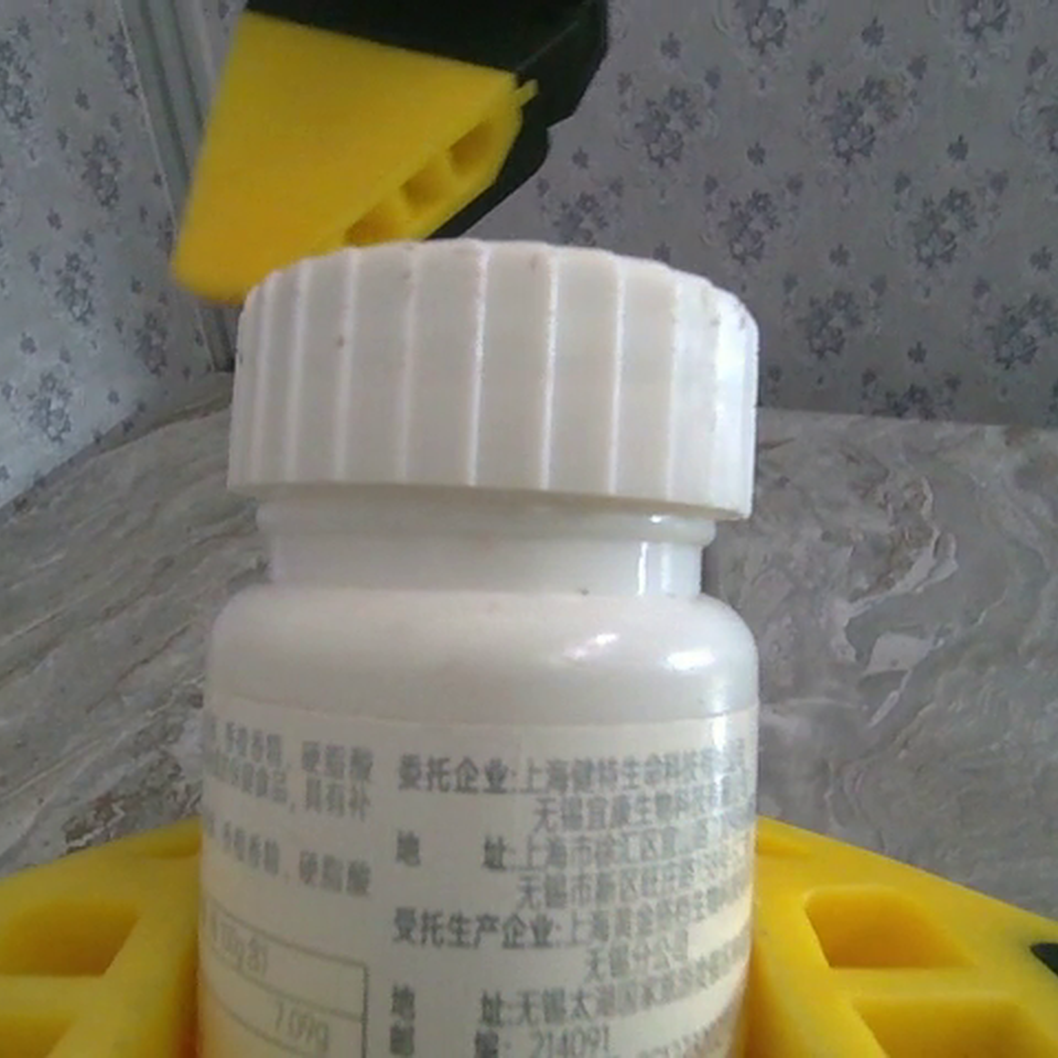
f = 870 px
the ribbed white cap at column 477, row 364 major axis length: 0.04 m
